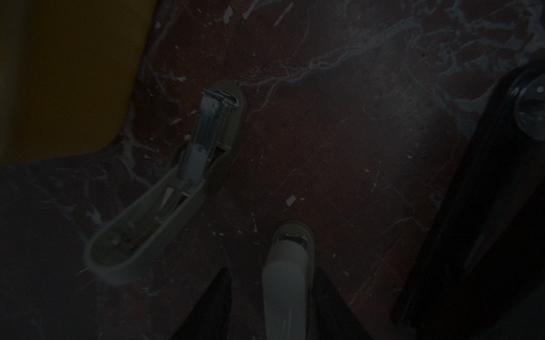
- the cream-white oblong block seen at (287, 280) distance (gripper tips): 0.5 inches
